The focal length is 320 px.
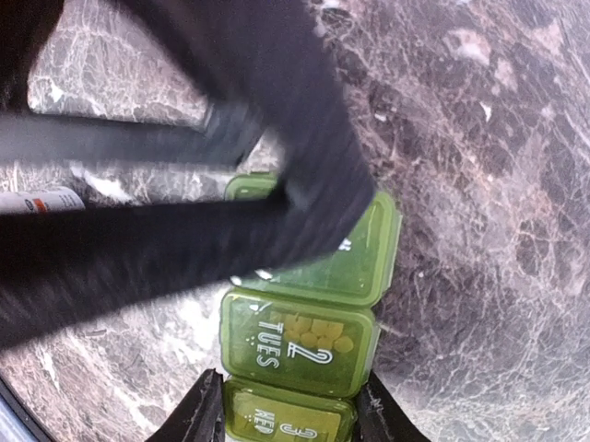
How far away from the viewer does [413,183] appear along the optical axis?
90 mm

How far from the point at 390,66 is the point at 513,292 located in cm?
8.5

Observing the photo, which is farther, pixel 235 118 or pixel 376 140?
pixel 376 140

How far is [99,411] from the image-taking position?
0.134 metres

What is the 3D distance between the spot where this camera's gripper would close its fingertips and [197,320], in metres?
0.040

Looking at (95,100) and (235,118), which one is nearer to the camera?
(235,118)

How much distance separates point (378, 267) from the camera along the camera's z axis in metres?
0.068

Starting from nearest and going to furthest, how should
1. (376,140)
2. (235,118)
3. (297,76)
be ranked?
(297,76) → (235,118) → (376,140)

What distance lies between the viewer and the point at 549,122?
0.077 m

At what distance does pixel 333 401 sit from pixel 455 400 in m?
0.059

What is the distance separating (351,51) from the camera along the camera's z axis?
87 millimetres

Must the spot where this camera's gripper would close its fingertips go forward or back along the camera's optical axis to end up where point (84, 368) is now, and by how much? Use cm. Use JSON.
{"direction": "forward", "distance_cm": 3.7}

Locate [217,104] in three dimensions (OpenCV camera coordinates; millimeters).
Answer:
(-15, -26, 66)

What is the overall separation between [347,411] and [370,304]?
34mm

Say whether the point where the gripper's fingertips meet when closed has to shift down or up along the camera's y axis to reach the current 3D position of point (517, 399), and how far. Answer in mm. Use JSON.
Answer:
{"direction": "down", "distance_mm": 21}

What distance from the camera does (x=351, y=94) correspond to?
0.089 metres

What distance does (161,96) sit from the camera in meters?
0.101

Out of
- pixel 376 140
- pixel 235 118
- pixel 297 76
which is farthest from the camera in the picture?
pixel 376 140

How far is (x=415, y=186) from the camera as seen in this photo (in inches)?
3.54

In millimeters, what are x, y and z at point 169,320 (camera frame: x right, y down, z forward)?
(-46, 39, 113)

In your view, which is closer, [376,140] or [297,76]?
[297,76]

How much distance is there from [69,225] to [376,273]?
0.061 metres

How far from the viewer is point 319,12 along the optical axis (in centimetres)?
8.7

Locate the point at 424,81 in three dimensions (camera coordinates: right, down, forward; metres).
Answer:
(0.043, -0.043, 0.084)

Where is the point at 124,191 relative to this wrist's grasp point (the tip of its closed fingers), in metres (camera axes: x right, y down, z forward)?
(-0.062, -0.064, 0.016)

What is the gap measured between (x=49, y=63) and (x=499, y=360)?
0.234m
